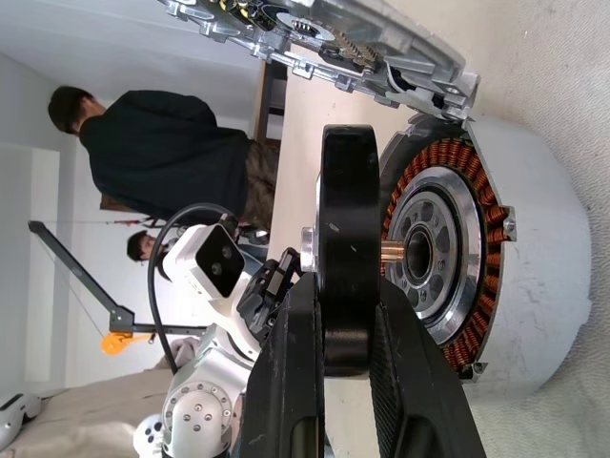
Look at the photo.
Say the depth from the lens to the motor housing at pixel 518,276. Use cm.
Roughly 8.6 centimeters
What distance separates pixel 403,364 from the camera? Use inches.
Roughly 2.6 inches
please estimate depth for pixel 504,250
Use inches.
Roughly 3.3 inches
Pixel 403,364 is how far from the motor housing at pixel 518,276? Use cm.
Roughly 3.9 centimeters
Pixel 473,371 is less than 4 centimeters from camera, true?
No
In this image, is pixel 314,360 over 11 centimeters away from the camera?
No
